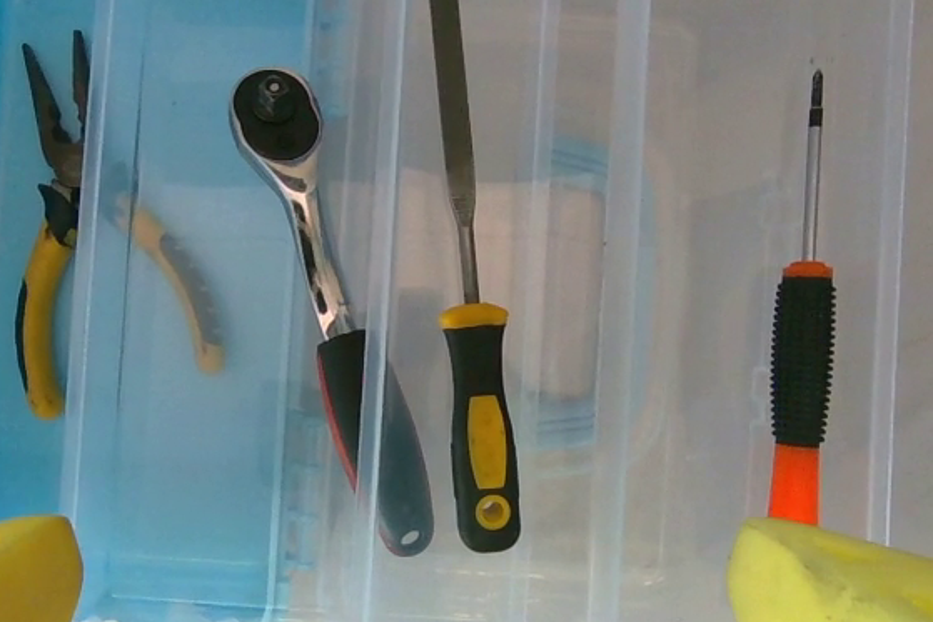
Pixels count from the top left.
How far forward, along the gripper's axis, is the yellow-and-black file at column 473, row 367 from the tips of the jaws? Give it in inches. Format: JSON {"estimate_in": 2.7}
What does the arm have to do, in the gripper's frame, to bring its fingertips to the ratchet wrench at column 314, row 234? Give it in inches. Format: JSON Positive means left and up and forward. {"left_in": 1.1, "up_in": 0.2, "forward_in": 4.6}
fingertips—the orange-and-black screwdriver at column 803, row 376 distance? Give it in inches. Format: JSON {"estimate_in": 4.8}
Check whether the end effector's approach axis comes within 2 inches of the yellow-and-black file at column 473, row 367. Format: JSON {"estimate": true}
